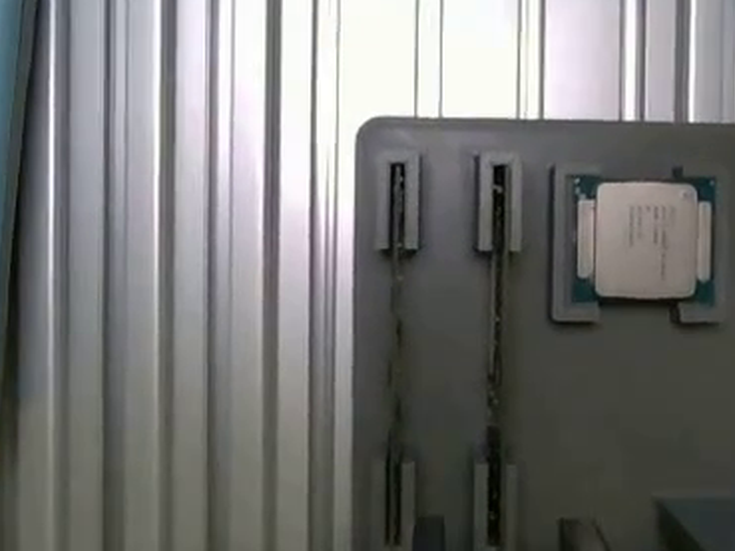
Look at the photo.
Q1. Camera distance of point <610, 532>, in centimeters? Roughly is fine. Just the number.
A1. 29

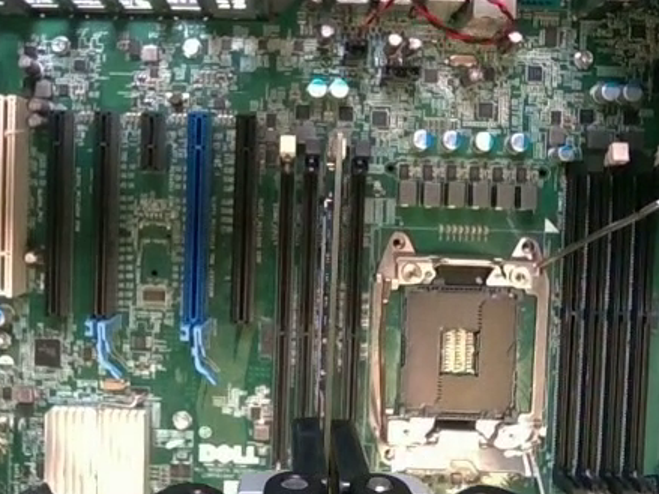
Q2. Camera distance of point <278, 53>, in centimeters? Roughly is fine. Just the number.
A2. 26

